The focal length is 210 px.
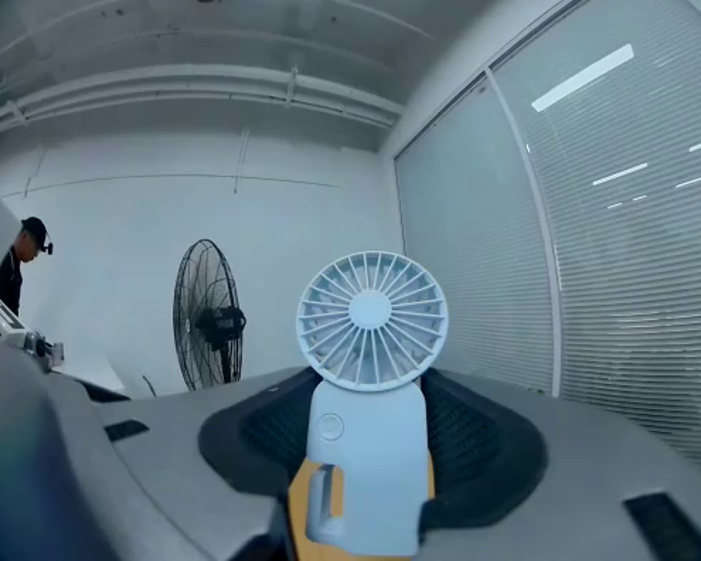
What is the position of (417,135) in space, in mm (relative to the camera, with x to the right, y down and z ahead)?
(518, -1176, 1452)

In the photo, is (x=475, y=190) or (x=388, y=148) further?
(x=388, y=148)

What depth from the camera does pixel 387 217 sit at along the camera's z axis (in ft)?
6.419

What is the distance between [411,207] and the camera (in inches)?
64.06

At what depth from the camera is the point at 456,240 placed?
3.974 ft

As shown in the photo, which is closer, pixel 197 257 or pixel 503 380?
pixel 503 380

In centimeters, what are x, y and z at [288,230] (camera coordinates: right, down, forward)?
(-51.2, -40.3, 169.7)

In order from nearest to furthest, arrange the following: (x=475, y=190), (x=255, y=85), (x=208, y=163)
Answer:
(x=475, y=190) → (x=255, y=85) → (x=208, y=163)

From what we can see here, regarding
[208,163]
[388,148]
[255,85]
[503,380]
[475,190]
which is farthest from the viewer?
[388,148]

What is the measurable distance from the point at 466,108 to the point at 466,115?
0.052 meters

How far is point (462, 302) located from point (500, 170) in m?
0.790

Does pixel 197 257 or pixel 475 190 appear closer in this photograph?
pixel 475 190

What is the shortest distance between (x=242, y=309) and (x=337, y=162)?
1.571m

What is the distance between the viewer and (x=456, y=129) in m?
1.091

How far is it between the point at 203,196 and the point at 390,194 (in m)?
1.632

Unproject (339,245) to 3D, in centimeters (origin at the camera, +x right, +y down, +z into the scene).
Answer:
(-9.8, -29.1, 178.3)

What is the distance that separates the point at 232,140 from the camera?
1628 mm

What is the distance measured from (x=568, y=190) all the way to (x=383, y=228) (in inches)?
57.37

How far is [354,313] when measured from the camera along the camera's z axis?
10.5 centimetres

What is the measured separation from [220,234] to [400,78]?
2197 mm

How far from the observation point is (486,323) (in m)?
1.033

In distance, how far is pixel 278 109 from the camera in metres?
1.789

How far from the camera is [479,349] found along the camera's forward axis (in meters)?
1.078
